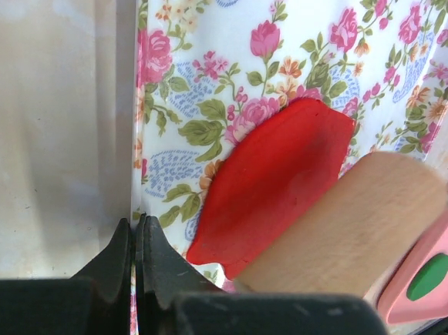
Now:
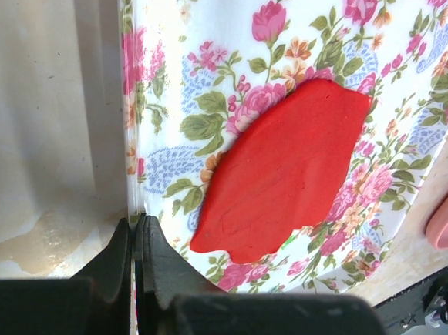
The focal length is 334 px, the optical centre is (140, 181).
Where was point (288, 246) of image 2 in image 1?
hidden
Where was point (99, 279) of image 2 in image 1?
on the gripper
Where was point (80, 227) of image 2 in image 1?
hidden
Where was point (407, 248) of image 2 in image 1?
hidden
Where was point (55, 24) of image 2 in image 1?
[34, 169]
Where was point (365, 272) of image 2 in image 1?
out of view
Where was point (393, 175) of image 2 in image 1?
hidden
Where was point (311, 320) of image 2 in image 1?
on the gripper
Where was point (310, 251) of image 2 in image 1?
hidden
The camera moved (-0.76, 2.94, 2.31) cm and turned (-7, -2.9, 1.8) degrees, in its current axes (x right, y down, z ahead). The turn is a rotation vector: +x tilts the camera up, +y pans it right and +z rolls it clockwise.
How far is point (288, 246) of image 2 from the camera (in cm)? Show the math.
Same point in image 1: hidden, so can't triangulate
Depth ≈ 21.9 cm
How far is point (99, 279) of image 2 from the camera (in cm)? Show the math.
Same point in image 1: it moves with the camera, so can't triangulate
Depth ≈ 8.0 cm
